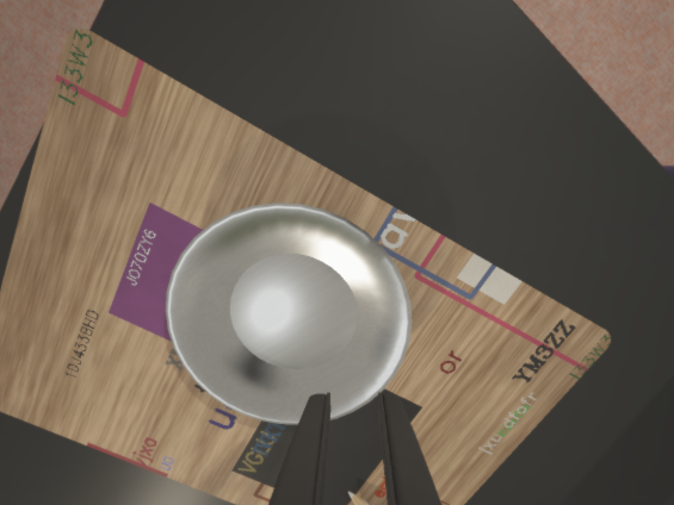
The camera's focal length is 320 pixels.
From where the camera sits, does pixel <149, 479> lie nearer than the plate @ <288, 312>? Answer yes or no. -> no
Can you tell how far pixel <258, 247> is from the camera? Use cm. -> about 19 centimeters
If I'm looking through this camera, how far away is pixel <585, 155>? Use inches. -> about 7 inches
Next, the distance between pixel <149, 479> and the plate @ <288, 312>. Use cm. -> about 19 centimeters
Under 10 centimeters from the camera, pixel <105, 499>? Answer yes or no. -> no
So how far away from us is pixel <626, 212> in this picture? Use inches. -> about 7 inches
